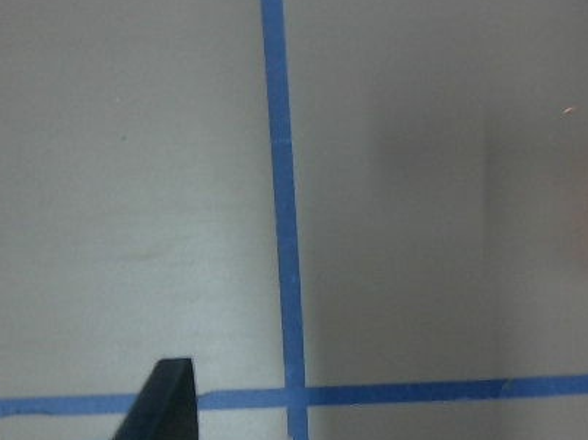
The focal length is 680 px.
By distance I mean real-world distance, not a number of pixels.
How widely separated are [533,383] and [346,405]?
90 millimetres

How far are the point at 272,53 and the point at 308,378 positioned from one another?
15.4 centimetres

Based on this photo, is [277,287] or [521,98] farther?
[277,287]

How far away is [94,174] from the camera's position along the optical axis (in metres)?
0.328

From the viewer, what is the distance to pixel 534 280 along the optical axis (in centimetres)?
31.1

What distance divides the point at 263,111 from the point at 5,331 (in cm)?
16.6

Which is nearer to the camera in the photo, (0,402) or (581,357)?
(581,357)

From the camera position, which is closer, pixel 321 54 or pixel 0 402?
pixel 321 54

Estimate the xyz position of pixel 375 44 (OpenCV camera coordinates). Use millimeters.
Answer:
(37, -79, 303)

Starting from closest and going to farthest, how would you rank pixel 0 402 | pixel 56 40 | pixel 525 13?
1. pixel 525 13
2. pixel 56 40
3. pixel 0 402

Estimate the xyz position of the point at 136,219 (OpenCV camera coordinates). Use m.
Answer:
(-0.074, 0.000, 0.329)

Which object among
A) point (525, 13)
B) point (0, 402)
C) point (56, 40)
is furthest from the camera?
point (0, 402)

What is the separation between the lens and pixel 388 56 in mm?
303

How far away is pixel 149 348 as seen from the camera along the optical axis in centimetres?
33.7

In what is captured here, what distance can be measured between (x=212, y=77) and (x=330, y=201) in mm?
78

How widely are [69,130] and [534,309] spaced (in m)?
0.233

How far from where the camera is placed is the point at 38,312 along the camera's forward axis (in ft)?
1.120

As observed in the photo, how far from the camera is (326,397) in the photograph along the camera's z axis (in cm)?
33.1

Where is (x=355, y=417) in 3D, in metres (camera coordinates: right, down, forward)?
(0.030, 0.096, 0.330)

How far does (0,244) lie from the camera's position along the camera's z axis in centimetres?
33.8

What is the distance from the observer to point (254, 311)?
0.328 m

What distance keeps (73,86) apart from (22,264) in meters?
0.089

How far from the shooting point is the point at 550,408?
0.318m
